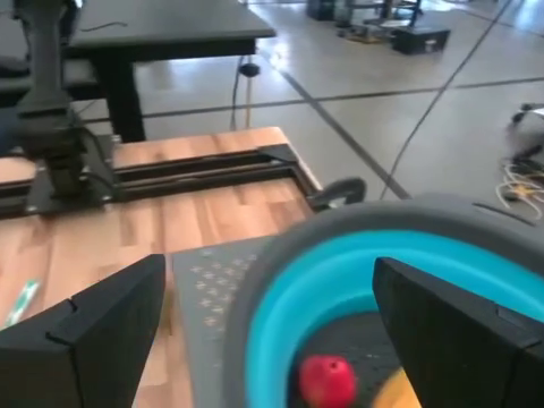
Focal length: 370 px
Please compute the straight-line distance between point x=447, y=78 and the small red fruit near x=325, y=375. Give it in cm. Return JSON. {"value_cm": 388.5}
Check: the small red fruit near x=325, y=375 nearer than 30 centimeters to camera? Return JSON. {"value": true}
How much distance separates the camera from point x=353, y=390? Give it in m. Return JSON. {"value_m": 0.203}
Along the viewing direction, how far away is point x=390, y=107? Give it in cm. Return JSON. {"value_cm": 297.5}
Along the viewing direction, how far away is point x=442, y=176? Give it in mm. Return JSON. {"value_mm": 2254}
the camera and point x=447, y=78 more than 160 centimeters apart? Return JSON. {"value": true}
